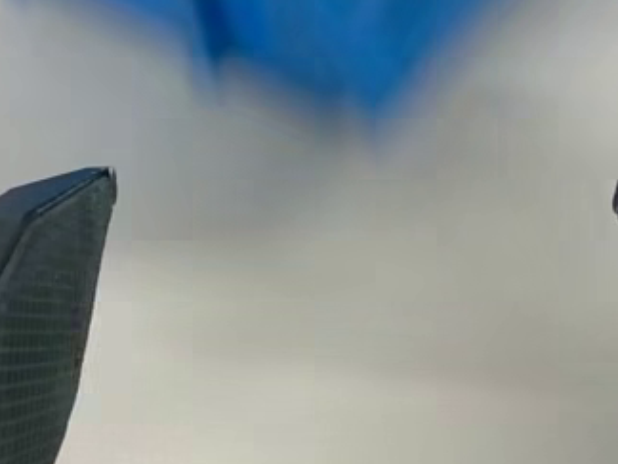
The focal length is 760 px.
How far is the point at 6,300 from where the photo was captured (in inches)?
2.69

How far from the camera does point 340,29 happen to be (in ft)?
0.510

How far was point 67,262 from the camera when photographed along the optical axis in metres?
0.085

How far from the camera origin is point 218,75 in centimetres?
21.2
